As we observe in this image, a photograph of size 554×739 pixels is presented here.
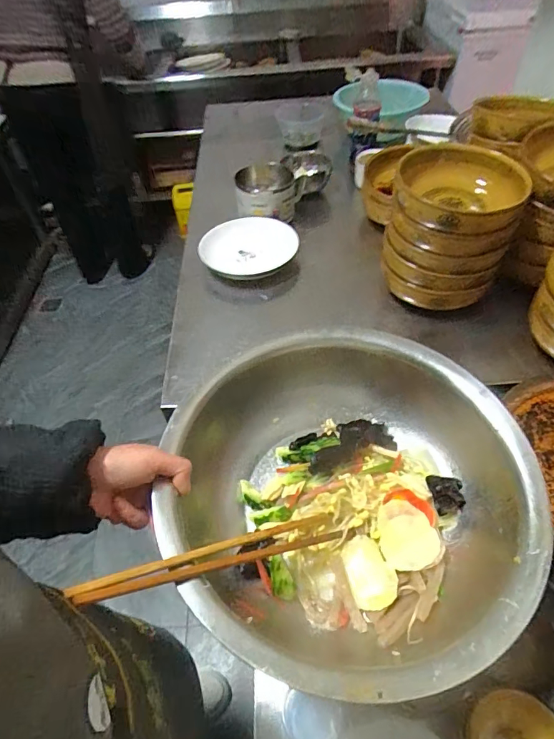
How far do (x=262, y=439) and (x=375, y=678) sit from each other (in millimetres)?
283

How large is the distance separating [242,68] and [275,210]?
53.37 inches

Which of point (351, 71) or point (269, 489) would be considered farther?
point (351, 71)

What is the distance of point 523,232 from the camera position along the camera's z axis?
72.8 centimetres

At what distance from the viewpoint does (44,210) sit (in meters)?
2.200

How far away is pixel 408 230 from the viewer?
710 millimetres

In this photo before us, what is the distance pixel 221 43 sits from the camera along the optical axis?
6.367ft

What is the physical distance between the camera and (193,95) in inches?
79.59

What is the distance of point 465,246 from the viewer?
67.7 cm

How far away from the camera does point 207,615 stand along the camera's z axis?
0.338 metres

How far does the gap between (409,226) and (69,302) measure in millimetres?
1812

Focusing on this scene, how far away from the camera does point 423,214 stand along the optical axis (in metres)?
0.670

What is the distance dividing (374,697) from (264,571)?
150 millimetres

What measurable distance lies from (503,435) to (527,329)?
15.96 inches

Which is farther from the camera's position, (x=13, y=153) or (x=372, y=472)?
(x=13, y=153)

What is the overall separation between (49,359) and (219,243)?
4.576ft

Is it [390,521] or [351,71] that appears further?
[351,71]

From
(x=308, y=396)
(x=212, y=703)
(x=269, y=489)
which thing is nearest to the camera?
(x=269, y=489)

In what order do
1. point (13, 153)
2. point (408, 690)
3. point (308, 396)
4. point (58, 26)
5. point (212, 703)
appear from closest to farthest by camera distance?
point (408, 690) < point (308, 396) < point (212, 703) < point (58, 26) < point (13, 153)

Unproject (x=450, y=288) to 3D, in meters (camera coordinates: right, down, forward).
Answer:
(0.287, -0.134, 0.736)

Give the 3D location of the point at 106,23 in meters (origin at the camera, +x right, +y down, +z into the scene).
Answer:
(-0.580, -1.176, 1.514)

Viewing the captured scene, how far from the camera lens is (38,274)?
6.789ft

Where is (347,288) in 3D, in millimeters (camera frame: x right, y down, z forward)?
(148, -172, 938)
